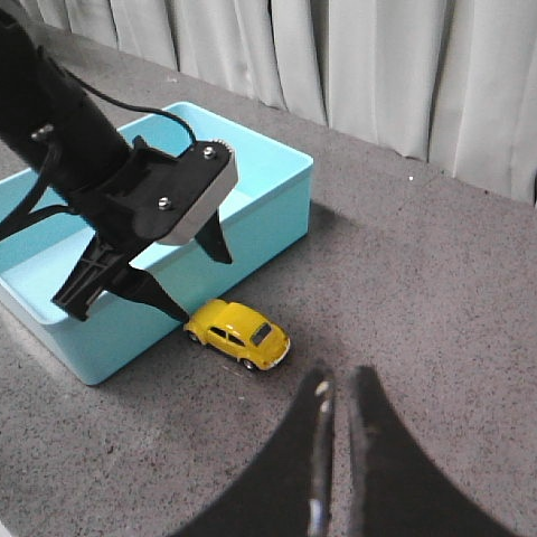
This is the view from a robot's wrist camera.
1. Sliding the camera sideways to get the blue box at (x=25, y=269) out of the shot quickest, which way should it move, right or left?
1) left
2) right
2
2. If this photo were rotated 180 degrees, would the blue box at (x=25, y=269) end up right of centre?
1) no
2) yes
2
